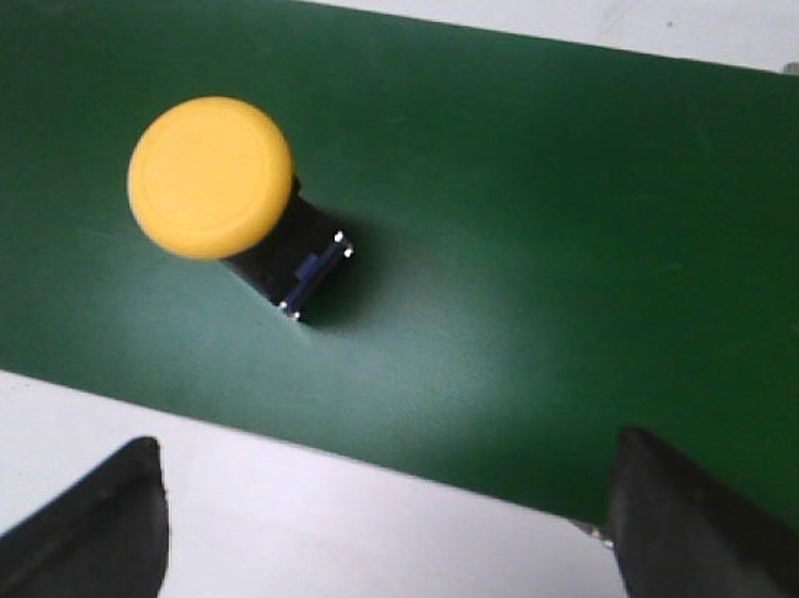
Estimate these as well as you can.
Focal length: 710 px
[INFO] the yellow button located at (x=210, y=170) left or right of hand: left
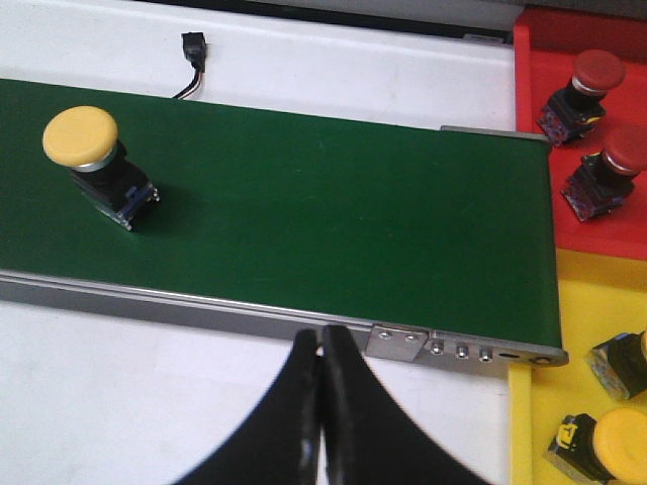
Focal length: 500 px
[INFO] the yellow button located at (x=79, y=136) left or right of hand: left
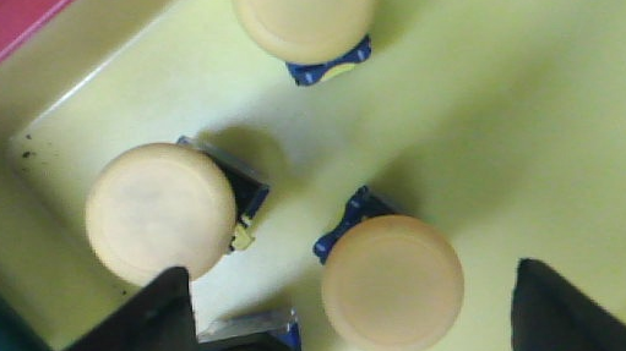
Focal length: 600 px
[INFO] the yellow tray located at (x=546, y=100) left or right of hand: right
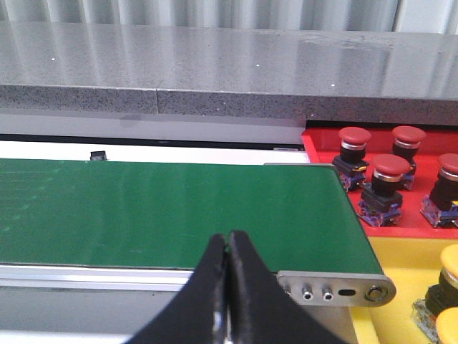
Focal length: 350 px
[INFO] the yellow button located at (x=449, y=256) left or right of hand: right
